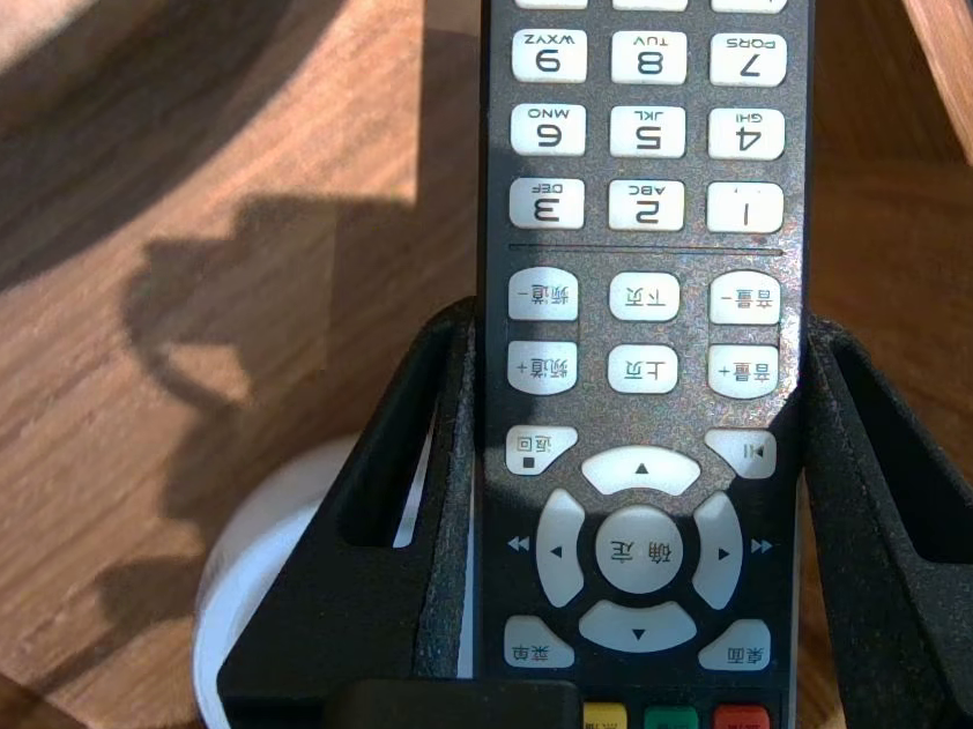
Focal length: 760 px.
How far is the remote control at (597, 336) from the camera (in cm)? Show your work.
Real size ~ 3.9 cm
Endpoints: (479, 335), (801, 340)
Apparent size = sqrt((801 - 479)**2 + (340 - 335)**2) = 322 px
Distance = focal length * real size / apparent size = 760 * 3.9 / 322 = 9.2 cm
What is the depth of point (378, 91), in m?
0.183
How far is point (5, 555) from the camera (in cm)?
18.1
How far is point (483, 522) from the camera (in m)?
0.093
